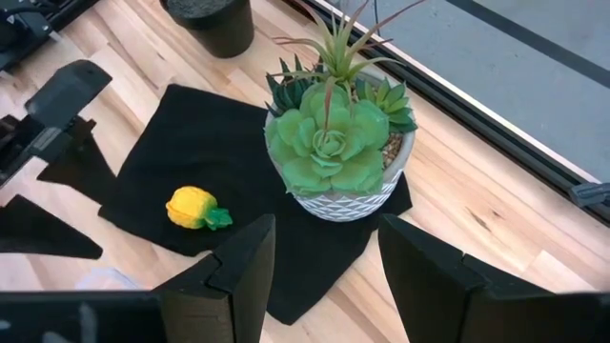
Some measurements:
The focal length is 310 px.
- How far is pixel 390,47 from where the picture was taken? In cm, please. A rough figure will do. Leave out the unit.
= 44
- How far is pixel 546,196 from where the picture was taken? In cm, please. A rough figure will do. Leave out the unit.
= 36
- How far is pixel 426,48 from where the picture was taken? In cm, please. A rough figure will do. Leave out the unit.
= 147
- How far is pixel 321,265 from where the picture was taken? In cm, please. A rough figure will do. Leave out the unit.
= 35
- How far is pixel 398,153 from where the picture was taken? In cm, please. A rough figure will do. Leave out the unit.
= 26
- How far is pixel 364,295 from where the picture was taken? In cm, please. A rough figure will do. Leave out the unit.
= 35
